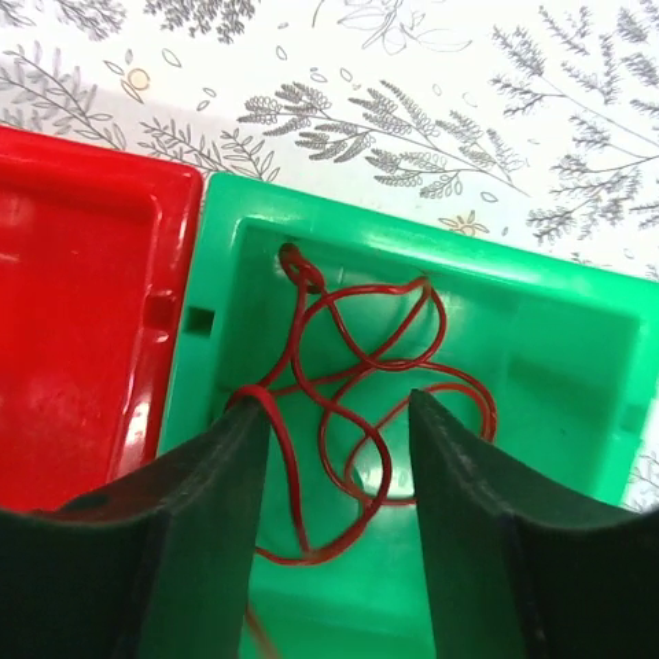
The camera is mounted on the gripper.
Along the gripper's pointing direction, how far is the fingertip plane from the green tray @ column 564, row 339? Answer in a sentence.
Along where the gripper points, the separation between its tips and the green tray @ column 564, row 339 is 2.6 centimeters.

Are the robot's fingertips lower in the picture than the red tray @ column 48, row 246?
Yes.

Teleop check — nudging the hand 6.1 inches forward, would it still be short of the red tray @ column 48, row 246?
no

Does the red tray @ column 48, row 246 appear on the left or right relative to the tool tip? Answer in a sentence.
Compared with the jaws, the red tray @ column 48, row 246 is off to the left.

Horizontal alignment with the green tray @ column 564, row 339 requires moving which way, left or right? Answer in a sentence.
To grasp the green tray @ column 564, row 339, the jaws have to slide right.

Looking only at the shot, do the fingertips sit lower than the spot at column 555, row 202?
Yes.

